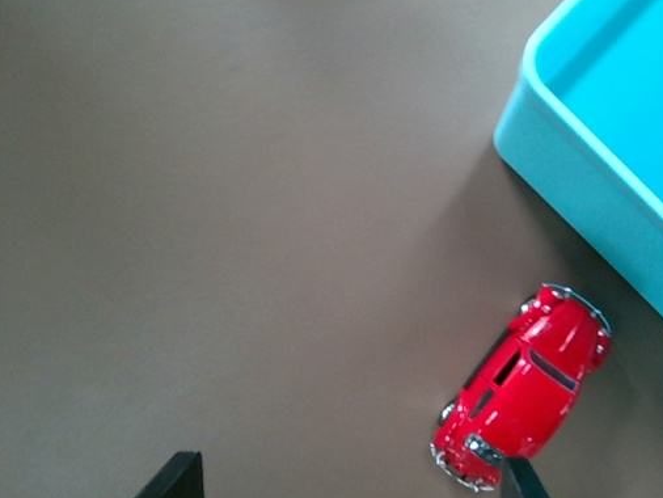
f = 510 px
in-plane offset from the tool axis to the red car - right: 55 millimeters, then up: 23 millimeters
the red car axial distance ahead of gripper - 7 millimeters
